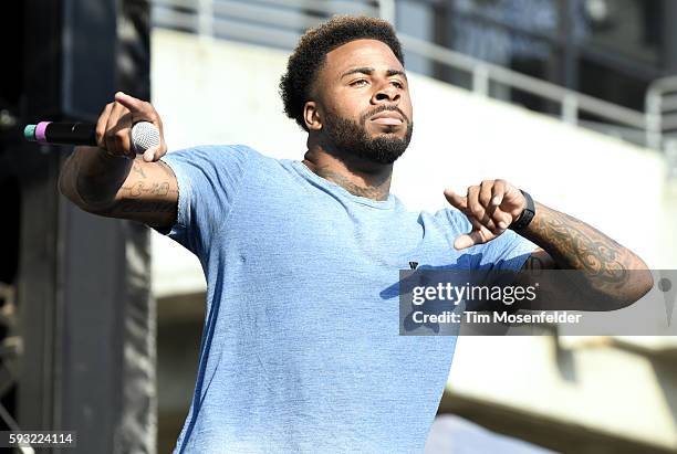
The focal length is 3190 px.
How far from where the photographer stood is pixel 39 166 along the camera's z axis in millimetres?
12734

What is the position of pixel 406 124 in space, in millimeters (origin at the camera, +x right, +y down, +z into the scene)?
(173, -262, 8133)

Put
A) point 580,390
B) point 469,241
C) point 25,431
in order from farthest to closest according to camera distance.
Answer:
point 580,390 > point 25,431 > point 469,241

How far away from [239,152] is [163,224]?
30 cm

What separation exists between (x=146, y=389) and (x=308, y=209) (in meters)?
5.22

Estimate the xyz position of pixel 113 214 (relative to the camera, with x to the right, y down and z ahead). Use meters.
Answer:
(-0.55, -0.03, 7.81)

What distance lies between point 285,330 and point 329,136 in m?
0.86

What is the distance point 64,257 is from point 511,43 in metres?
15.0

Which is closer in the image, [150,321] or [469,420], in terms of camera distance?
[150,321]

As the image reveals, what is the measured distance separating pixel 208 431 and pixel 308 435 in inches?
9.5

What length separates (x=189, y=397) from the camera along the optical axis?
21.3 m

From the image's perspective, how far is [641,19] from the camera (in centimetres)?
3062

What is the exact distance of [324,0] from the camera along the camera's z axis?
2206 cm

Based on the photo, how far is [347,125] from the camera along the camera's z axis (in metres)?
8.18

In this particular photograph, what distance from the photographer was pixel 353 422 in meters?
7.49

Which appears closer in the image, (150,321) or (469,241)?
(469,241)

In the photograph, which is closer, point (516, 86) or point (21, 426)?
point (21, 426)

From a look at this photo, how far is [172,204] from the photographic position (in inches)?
307

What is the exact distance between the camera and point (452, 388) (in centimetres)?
2105

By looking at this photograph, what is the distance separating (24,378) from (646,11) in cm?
1859

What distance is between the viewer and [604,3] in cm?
2991

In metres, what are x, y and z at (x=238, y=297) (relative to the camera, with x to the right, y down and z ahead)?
(-0.24, 0.17, 7.70)

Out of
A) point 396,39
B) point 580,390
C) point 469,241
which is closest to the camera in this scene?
point 469,241
